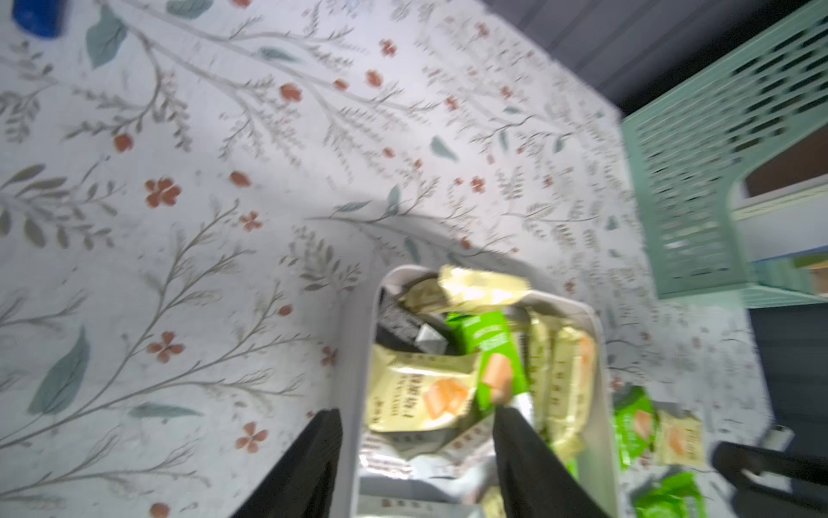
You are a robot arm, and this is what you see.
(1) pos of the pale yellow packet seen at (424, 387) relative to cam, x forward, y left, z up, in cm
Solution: (16.7, -0.6, -6.9)
